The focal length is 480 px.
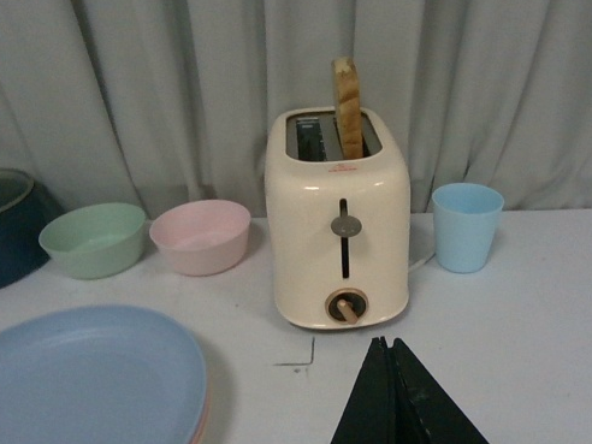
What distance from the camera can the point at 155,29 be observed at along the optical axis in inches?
21.06

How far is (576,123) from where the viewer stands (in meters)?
0.578

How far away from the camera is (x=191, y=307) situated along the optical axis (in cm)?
52.3

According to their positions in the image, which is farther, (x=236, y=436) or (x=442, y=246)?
(x=442, y=246)

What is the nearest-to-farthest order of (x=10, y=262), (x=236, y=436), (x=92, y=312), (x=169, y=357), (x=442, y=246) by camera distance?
1. (x=236, y=436)
2. (x=169, y=357)
3. (x=92, y=312)
4. (x=442, y=246)
5. (x=10, y=262)

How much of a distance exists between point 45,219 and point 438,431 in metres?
0.654

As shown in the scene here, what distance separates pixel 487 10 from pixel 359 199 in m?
0.280

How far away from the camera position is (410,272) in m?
0.547

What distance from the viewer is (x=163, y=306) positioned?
0.530m

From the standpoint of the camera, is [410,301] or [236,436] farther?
[410,301]

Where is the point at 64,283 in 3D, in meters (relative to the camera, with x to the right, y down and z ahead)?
(-0.273, 0.073, 0.582)

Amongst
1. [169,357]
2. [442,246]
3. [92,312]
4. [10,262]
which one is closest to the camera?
[169,357]

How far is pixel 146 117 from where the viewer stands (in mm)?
606

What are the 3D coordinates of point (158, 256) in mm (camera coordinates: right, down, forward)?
(-174, 45, 620)

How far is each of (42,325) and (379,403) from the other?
470 millimetres

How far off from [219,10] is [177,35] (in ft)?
0.202

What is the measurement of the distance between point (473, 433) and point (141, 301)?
0.515 m

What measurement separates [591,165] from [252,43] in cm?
46.2

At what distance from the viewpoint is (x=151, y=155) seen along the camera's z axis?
0.636 metres

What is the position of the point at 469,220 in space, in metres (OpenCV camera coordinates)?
(0.185, -0.001, 0.499)

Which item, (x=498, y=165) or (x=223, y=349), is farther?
(x=498, y=165)

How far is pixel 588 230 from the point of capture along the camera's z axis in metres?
0.607

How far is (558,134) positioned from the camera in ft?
1.927
